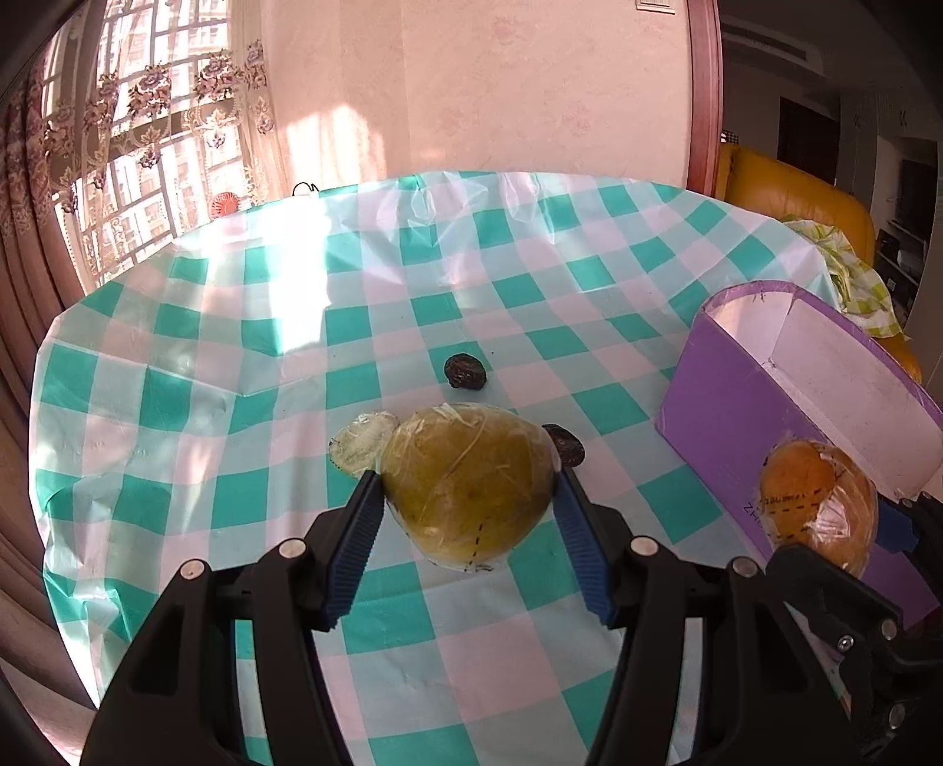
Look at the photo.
To move the teal-and-white checked cloth seen at [191, 395] toward the middle of the image, do I slide it right or left? Right
Would `dist(the dark round fruit seen at [567, 445]) > dist(the plastic-wrapped green pomelo seen at [466, 472])` evaluate to true, with dist measured from the camera? Yes
Viewed in portrait after a clockwise quarter-turn, does the teal-and-white checked cloth seen at [191, 395] lie toward the bottom or top? Top
